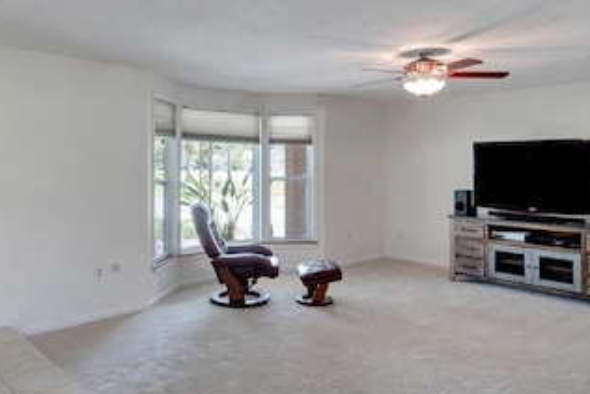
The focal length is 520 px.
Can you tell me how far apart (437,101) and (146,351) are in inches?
215

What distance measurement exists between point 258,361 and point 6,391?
174 centimetres

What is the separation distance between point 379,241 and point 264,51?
15.4 feet

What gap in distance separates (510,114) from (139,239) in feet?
16.3

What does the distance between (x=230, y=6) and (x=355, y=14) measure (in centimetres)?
83

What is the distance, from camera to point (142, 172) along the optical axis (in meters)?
5.29

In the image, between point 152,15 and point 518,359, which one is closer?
point 152,15

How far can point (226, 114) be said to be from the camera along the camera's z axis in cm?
688

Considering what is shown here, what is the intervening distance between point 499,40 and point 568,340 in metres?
2.60

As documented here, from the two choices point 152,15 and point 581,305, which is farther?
point 581,305

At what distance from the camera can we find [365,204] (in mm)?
8119

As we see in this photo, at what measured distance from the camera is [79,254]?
4811 mm

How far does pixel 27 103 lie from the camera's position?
4.33 m

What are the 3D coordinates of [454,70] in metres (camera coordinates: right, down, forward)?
(1.26, -1.04, 4.28)

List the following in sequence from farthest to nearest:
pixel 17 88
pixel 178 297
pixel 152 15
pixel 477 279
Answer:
1. pixel 477 279
2. pixel 178 297
3. pixel 17 88
4. pixel 152 15

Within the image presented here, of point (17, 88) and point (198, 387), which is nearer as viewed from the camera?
point (198, 387)

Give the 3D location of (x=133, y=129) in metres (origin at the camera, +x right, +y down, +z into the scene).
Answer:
(-1.66, -0.70, 5.16)

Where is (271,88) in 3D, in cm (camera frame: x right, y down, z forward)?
(-33, -142, 664)

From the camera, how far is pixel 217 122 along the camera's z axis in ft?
22.3

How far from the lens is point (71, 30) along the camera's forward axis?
12.0 feet

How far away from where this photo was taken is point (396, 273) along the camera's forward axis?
734cm

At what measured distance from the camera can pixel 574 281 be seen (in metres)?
6.07

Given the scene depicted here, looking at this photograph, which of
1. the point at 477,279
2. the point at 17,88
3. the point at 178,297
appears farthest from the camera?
the point at 477,279
